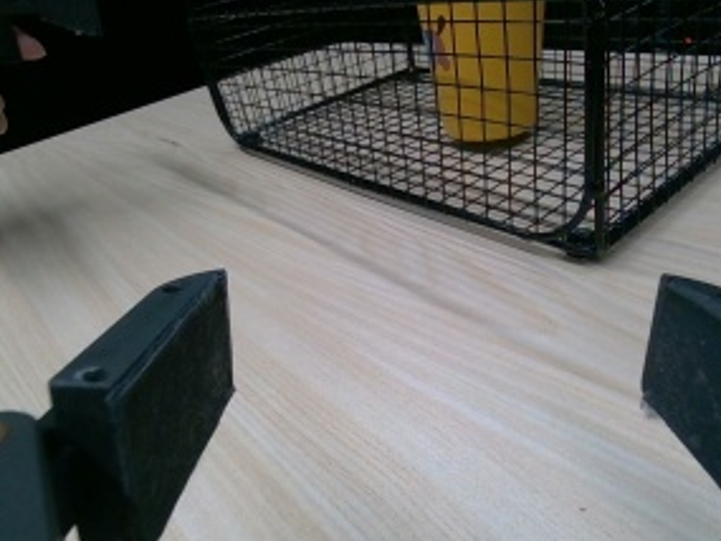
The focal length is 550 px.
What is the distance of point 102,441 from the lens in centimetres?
6.2

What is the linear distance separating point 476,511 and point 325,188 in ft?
0.772

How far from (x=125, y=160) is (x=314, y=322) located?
0.317m

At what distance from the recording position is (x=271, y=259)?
28.0 centimetres

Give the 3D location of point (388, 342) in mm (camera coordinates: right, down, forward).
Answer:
(11, 27, 210)

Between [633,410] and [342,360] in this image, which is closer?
[633,410]

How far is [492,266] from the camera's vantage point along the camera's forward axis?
0.780 feet

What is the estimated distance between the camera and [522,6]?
0.944 ft

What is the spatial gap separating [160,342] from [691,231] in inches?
9.26

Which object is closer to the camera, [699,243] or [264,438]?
[264,438]

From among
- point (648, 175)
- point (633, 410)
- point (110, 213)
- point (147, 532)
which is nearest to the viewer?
point (147, 532)

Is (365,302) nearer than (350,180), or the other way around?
(365,302)

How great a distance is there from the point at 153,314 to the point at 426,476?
0.355 feet

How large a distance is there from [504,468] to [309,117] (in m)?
0.369

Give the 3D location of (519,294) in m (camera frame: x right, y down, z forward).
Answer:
(0.064, 0.010, 0.218)

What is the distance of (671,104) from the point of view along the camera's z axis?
0.351m

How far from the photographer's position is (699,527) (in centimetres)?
13.0

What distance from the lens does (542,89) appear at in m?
0.415

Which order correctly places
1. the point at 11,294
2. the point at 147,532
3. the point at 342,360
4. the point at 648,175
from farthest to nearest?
the point at 11,294
the point at 648,175
the point at 342,360
the point at 147,532

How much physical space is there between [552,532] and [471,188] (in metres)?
0.190

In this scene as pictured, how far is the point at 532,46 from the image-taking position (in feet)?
0.987

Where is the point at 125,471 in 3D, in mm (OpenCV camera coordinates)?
(-26, 23, 63)

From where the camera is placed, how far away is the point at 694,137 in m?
0.293
